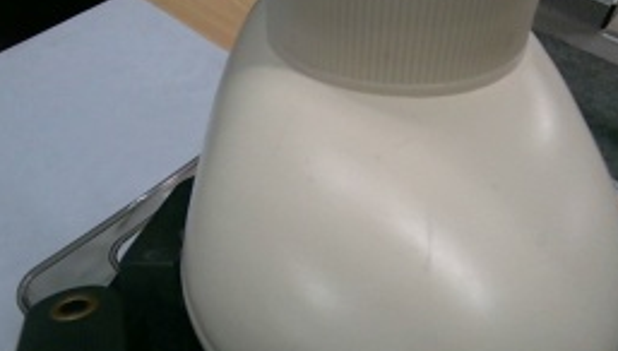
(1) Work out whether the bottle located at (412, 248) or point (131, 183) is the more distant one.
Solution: Point (131, 183)
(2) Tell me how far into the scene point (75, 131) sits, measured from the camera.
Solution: About 14.2 inches
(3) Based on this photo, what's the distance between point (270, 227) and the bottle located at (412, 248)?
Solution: About 0.6 inches
